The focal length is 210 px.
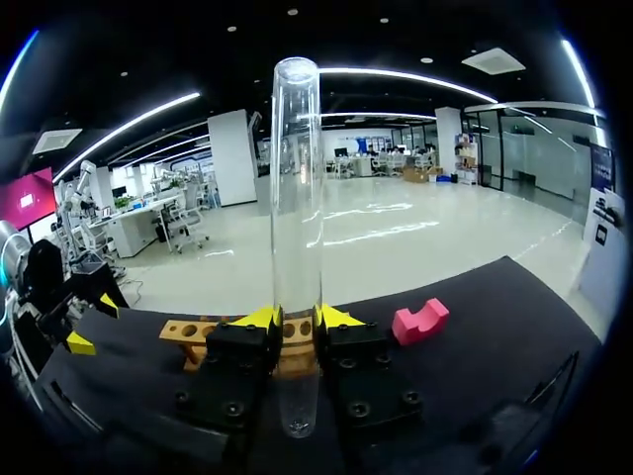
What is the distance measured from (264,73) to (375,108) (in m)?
3.790

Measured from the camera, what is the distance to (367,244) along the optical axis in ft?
7.909

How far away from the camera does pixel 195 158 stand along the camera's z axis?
5.305 meters

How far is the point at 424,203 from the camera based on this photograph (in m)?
3.601

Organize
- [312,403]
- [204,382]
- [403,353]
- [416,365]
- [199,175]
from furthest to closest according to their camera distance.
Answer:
[199,175] → [403,353] → [416,365] → [312,403] → [204,382]

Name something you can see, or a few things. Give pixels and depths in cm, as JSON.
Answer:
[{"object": "pink block", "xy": [418, 322], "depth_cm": 24.7}, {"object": "test tube", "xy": [297, 178], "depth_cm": 8.4}]

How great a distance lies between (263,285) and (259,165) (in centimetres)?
425.9

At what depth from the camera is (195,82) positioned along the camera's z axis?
245.0 cm

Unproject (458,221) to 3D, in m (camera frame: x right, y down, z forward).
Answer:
(2.477, -0.147, 2.681)

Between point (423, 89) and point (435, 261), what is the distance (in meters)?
4.448

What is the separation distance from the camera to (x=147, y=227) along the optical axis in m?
3.143

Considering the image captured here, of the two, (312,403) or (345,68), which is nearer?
(312,403)

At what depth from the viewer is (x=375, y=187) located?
4966 millimetres

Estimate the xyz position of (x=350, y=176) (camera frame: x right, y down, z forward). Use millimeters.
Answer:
(1451, -1661, 6221)

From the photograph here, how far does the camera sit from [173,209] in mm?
2933

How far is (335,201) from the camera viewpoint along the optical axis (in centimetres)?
419.4

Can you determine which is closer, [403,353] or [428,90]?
[403,353]

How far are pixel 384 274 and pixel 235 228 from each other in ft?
8.392
